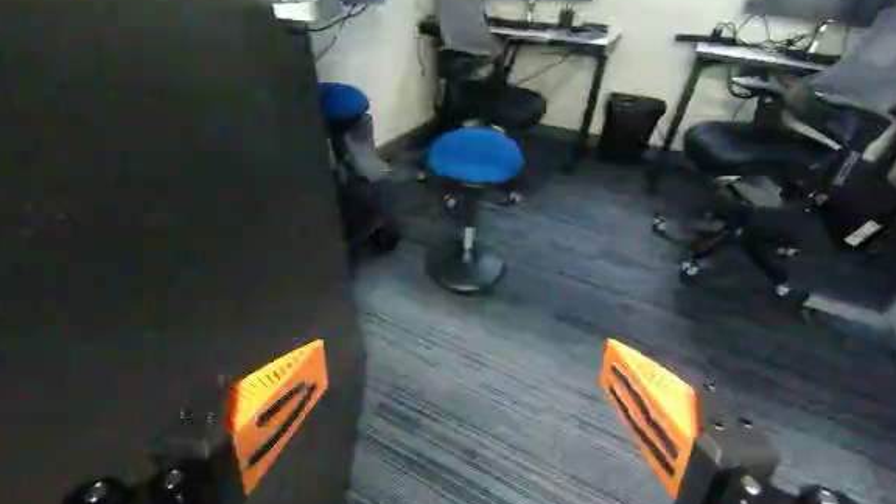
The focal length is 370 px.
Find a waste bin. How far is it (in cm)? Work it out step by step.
Position in the image: (632, 125)
Edges: (603, 123), (651, 134)
Size in pixels = √((651 - 603)² + (134 - 123)²) = 49 px
Actual size ≈ 32.7 cm
Depth = focal length · actual size / size in pixels = 370 · 32.7 / 49 = 246.9 cm
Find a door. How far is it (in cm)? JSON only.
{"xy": [148, 221], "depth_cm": 31.2}
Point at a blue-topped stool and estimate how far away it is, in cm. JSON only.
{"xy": [473, 156], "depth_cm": 123.2}
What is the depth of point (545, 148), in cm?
278.6
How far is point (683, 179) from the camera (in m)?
2.44
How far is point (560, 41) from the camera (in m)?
2.07
